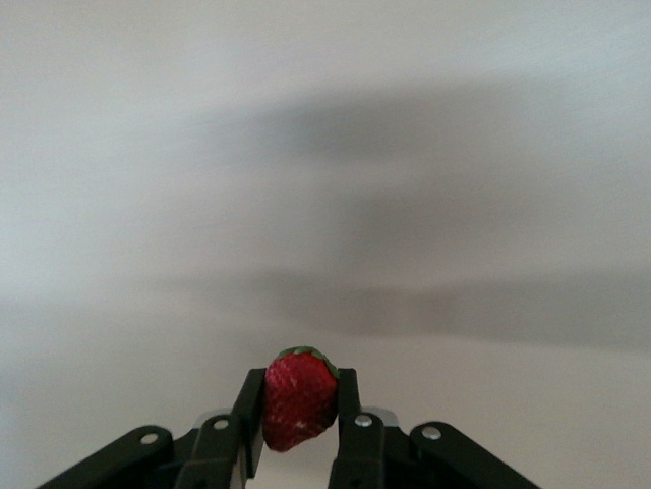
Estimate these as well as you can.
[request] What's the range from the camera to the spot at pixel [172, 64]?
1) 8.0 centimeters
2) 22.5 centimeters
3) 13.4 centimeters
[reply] 2
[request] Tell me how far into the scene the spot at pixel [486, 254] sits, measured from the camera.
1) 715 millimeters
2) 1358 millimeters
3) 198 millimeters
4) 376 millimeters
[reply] 3
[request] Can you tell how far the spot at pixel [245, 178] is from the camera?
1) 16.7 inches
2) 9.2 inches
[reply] 2
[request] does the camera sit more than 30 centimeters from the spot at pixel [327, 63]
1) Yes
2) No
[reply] 2
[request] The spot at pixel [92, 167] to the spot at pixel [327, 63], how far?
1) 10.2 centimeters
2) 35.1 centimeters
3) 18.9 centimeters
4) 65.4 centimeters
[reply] 3
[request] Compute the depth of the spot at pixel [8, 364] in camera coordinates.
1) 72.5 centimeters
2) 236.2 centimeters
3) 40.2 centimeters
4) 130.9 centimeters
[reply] 3
